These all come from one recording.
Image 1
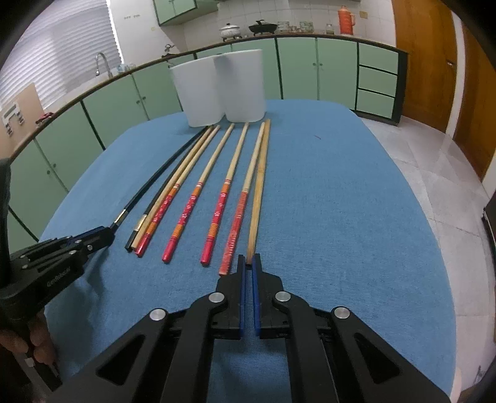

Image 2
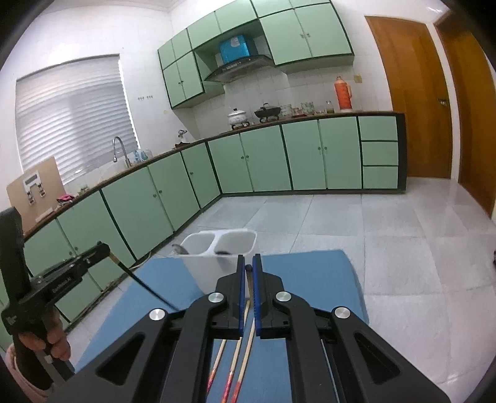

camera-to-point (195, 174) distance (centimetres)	204.7
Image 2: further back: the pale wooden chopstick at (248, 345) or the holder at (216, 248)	holder
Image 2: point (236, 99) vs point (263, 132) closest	point (263, 132)
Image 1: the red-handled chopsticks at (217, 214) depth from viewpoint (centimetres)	16.2
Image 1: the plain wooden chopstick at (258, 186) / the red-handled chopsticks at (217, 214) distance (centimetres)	4.8
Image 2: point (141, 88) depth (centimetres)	176.7
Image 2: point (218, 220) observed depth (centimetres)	188.8
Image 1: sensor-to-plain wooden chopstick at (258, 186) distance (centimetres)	17.8
